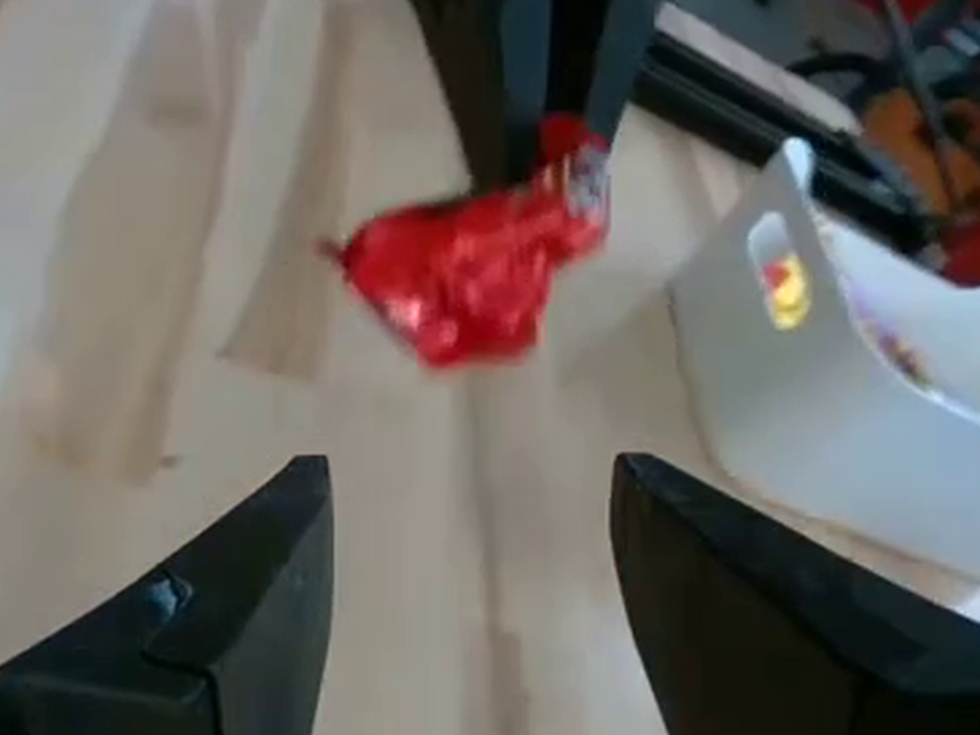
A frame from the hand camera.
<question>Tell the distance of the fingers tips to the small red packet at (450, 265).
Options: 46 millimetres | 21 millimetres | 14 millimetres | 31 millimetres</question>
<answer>31 millimetres</answer>
